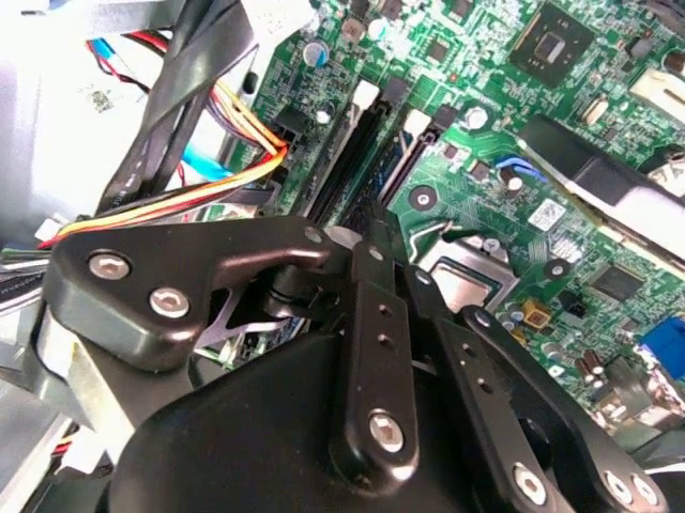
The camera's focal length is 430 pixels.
### How far does the camera sit from the surface at [562, 442]? Report lengths in mm. Leave out the unit.
93

### Which object has the greater depth, the surface at [18, 191] or the surface at [230, 160]?
surface at [18, 191]

### How far does the camera sit from the surface at [417, 173]? Report lengths in mm. Leave out the unit.
177

### Of the surface at [222, 275] and the surface at [217, 383], which has the smaller depth?
surface at [217, 383]

### What's the 3D distance the surface at [417, 173] to the surface at [562, 442]? Report lengths in mm. Leave out the unit.
114

### Quick one: depth of the surface at [548, 110]? Report lengths in mm. Leave out the unit.
161

### how far the surface at [18, 191] from the surface at [230, 160]
Report lengths in mm. Leave out the unit.
118

